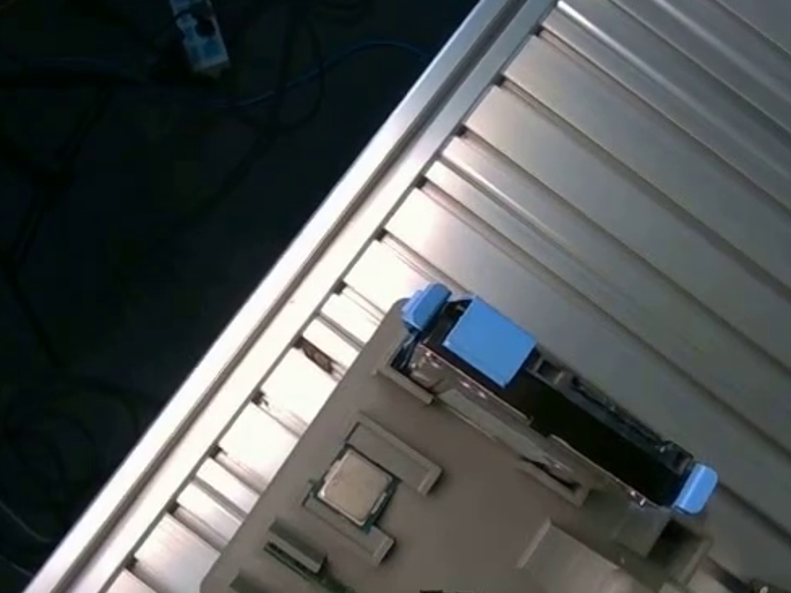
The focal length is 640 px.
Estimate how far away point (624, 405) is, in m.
0.375
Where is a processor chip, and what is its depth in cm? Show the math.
Location: (354, 488)
Edges: (328, 469), (381, 504)
Size in pixels = sqrt((381 - 328)**2 + (504 - 469)**2) = 64 px
Actual size ~ 3.5 cm
Depth = focal length * actual size / size in pixels = 640 * 3.5 / 64 = 35.0 cm
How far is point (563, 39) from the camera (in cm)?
38.7
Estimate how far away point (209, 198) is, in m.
1.177
